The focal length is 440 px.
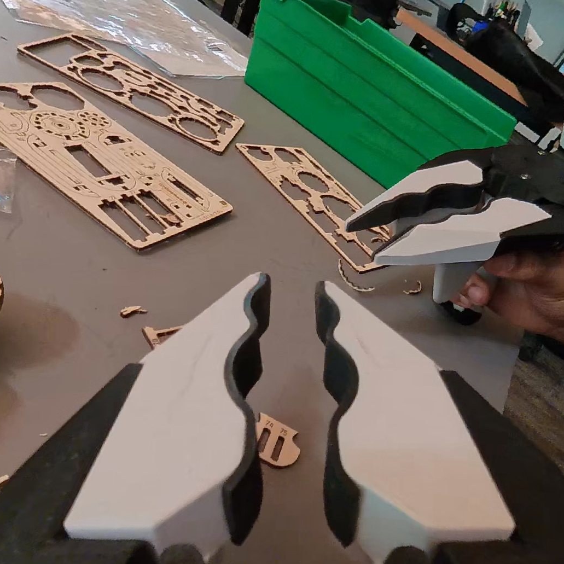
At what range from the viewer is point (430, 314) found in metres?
0.332

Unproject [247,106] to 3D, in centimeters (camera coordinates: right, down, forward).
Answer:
(-3.4, -18.2, 48.8)

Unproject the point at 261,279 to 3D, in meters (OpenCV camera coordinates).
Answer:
(-0.005, 0.000, 0.130)

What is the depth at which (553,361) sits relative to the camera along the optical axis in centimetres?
197.4

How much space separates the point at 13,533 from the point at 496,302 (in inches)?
12.87

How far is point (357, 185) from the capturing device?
1.512 ft

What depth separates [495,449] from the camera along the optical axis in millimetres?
72

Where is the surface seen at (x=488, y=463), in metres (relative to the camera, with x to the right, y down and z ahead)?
(0.035, 0.031, 0.070)

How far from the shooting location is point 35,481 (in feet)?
0.228

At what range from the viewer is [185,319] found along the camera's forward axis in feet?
0.743

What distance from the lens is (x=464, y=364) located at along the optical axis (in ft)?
0.997

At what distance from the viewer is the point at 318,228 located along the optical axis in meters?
0.351

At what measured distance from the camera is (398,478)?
0.068 metres
